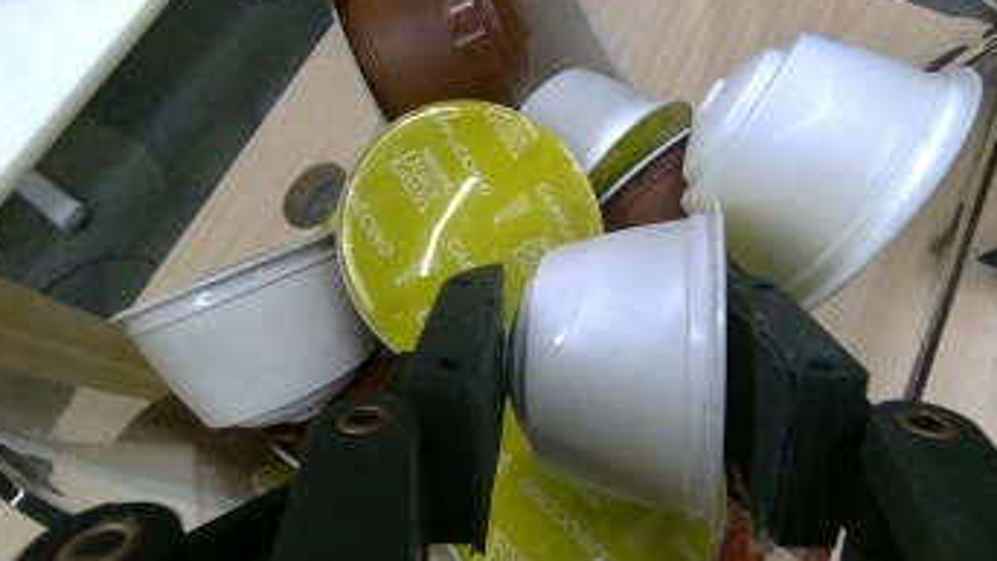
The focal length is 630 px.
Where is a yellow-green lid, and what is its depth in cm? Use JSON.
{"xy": [469, 193], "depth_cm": 12.2}
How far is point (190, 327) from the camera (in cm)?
11.3
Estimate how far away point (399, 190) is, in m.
0.116
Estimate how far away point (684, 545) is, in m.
0.108
